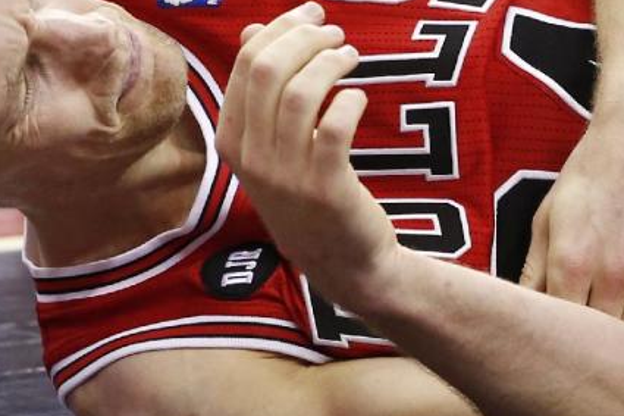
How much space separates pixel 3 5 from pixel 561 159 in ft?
1.38

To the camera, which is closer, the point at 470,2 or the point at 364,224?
the point at 364,224

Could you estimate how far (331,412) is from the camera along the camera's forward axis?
9.48 feet

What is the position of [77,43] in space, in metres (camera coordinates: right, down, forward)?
(-0.16, -0.11, 2.90)

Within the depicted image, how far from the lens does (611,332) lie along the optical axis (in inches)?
110

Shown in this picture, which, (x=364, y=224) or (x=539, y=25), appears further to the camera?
(x=539, y=25)

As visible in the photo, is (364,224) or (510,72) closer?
(364,224)

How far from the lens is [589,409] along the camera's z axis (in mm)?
2714

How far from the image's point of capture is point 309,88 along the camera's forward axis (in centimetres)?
236

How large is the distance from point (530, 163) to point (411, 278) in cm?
48

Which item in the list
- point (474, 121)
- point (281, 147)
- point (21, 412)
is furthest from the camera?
point (21, 412)

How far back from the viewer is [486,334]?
2629 mm

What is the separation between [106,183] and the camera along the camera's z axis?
305 centimetres

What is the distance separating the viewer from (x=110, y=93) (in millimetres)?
2969

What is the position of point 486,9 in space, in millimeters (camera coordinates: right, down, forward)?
(128, -146, 3108)

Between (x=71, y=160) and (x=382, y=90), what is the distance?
239mm

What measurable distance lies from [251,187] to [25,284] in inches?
80.6

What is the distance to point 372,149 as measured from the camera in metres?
3.05

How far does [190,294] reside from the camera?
9.97ft

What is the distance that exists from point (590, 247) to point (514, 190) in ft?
0.55

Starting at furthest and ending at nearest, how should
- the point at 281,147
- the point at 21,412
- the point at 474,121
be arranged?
1. the point at 21,412
2. the point at 474,121
3. the point at 281,147

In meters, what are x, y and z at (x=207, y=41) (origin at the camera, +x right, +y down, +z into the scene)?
(-0.08, -0.12, 3.15)

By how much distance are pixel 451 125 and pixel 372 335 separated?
0.54 feet
